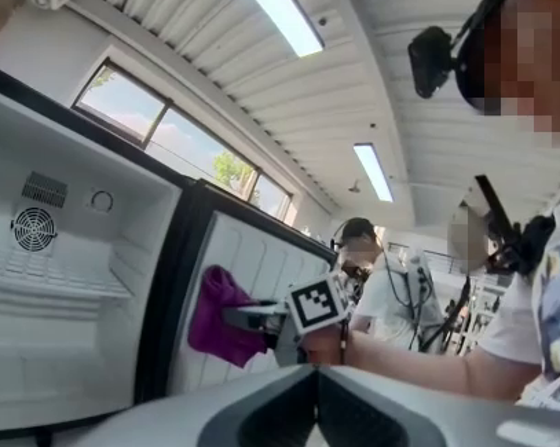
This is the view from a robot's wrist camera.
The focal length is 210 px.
Of the surface at (260, 193) and the surface at (216, 134), the more remote from the camera is the surface at (260, 193).
Of the surface at (132, 345) and the surface at (326, 131), the more remote from the camera is the surface at (326, 131).
Of the surface at (257, 274) and the surface at (179, 345), the more remote from the camera is the surface at (257, 274).
From the surface at (179, 345) to the surface at (266, 205) it is 11 ft.
Relative to the camera, the surface at (266, 205) sits at a depth of 12 ft.
In the real scene, the surface at (260, 193) and the surface at (132, 345) are separated by 11 ft, point to point.
A string stretched from the surface at (326, 131) to the surface at (216, 134) would measure 5 ft.
